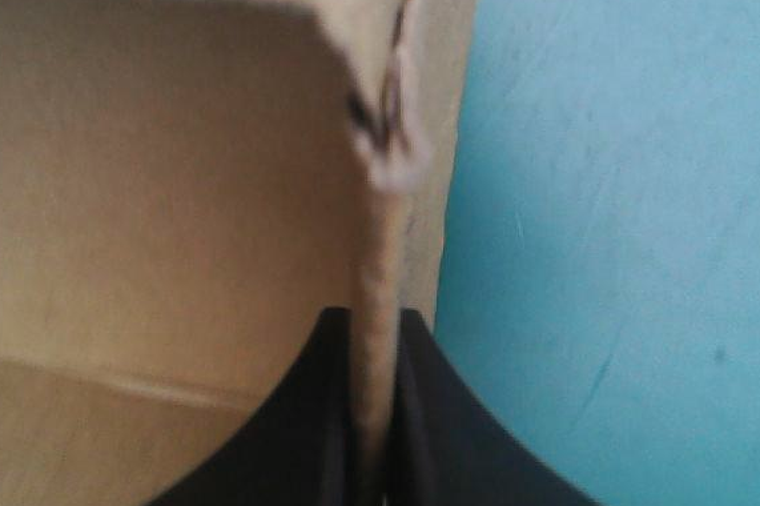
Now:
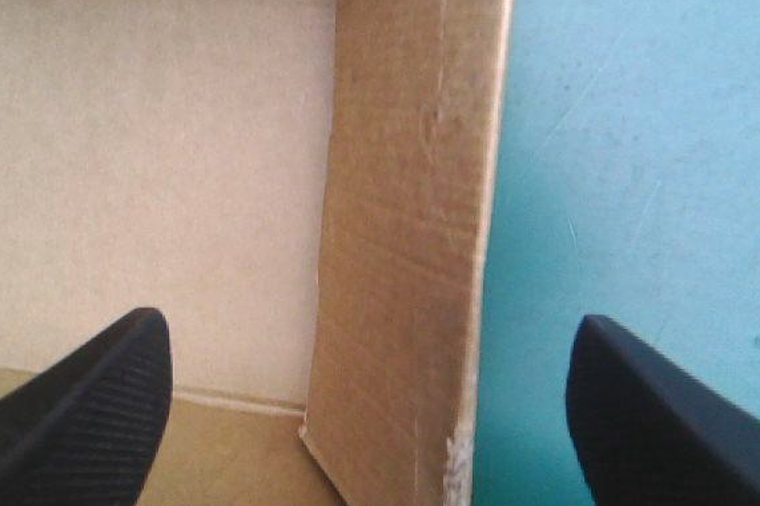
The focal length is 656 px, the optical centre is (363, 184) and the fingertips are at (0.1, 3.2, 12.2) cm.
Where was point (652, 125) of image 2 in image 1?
[608, 99]
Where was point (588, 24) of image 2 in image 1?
out of view
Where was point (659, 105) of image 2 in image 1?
[615, 75]
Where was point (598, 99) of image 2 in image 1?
[549, 68]
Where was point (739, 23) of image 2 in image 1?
out of view
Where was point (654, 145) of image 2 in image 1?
[609, 123]
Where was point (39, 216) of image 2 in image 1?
out of view
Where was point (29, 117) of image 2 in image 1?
out of view
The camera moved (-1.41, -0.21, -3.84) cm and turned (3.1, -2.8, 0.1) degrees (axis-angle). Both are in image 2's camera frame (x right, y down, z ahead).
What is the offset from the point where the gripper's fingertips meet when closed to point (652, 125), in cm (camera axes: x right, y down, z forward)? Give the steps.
Match in image 1: (608, 99)
Lens distortion: small
Without the rotation = (608, 99) rotated by (-3.1, 2.8, -0.1) degrees = (644, 133)
Parallax in x = 644 − 652 = -8 px, too small to triangulate
Depth ≈ 24.6 cm
Right of the camera = (x − centre x) × depth / focal length = (652 − 363) × 24.6 / 656 = 10.8 cm
Down from the camera = (y − centre y) × depth / focal length = (125 − 184) × 24.6 / 656 = -2.2 cm
From the fingertips = (right, down, depth) − fingertips = (10.8, -2.2, 24.6) − (0.1, 3.2, 12.2) = (10.7, -5.4, 12.4) cm
Between the fingers? no
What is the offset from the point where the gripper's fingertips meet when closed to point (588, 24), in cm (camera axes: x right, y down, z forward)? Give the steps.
Match in image 1: out of view, so can't triangulate
Depth ≈ 24.8 cm
Right of the camera = (x − centre x) × depth / focal length = (588 − 363) × 24.8 / 656 = 8.5 cm
Down from the camera = (y − centre y) × depth / focal length = (24 − 184) × 24.8 / 656 = -6.0 cm
From the fingertips = (right, down, depth) − fingertips = (8.5, -6.0, 24.8) − (0.1, 3.2, 12.2) = (8.4, -9.2, 12.6) cm
Between the fingers? no
